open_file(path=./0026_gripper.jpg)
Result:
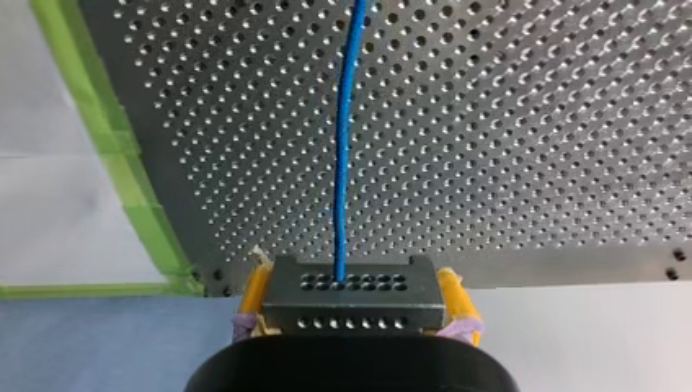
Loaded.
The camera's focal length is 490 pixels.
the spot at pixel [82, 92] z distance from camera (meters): 0.423
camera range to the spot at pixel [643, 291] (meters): 0.585
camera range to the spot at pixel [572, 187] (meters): 0.436
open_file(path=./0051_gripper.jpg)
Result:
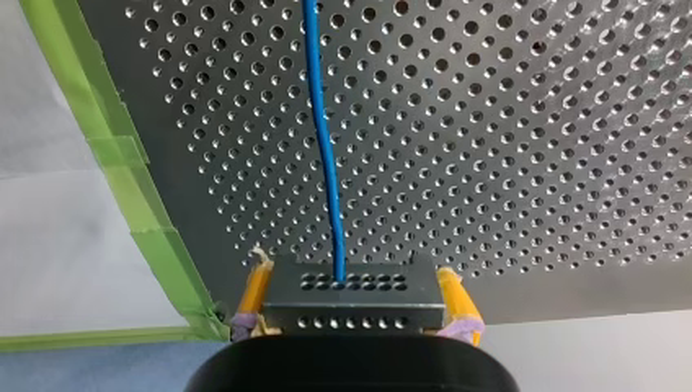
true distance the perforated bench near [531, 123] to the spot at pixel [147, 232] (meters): 0.313
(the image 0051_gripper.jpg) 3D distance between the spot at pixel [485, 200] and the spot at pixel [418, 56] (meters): 0.122
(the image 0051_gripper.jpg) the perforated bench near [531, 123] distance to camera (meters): 0.323
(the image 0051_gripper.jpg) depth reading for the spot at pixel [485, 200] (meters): 0.366
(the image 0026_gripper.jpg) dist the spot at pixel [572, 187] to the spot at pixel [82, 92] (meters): 0.433
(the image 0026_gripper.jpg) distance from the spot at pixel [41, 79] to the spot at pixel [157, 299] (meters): 0.400
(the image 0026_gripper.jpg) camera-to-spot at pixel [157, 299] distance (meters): 0.737
